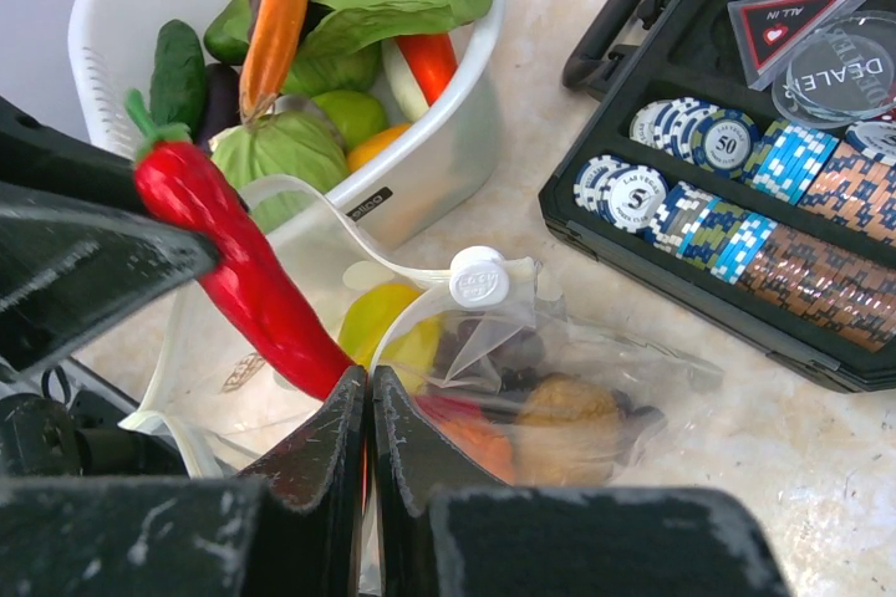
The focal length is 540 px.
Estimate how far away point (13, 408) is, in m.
0.397
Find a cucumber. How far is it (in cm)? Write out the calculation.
Location: (177, 81)
Edges: (153, 72), (206, 80)
Size in the image = √((206 − 153)² + (80 − 72)²) = 54 px
Actual size ≈ 4.6 cm
Distance from the camera = focal length × actual size ÷ size in the image = 540 × 4.6 ÷ 54 = 46.0 cm
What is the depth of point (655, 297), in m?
0.352
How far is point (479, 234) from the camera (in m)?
0.412
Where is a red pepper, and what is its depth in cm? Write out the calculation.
Location: (426, 49)
Edges: (412, 72), (453, 50)
Size in the image = √((453 − 412)² + (72 − 50)²) = 47 px
Actual size ≈ 3.0 cm
Distance from the camera = focal length × actual size ÷ size in the image = 540 × 3.0 ÷ 47 = 34.5 cm
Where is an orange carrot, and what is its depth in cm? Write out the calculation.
Location: (284, 36)
Edges: (247, 54), (290, 65)
Size in the image = √((290 − 247)² + (65 − 54)²) = 44 px
Actual size ≈ 2.6 cm
Distance from the camera = focal length × actual size ÷ size in the image = 540 × 2.6 ÷ 44 = 31.9 cm
